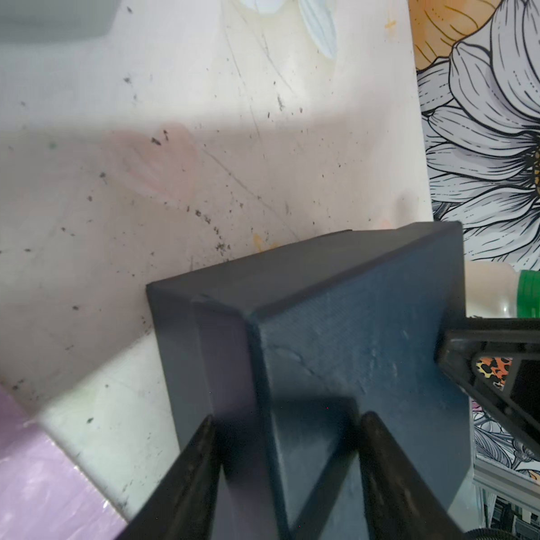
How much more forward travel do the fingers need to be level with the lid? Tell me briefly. 5.4 inches or so.
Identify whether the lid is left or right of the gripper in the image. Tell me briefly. The lid? right.
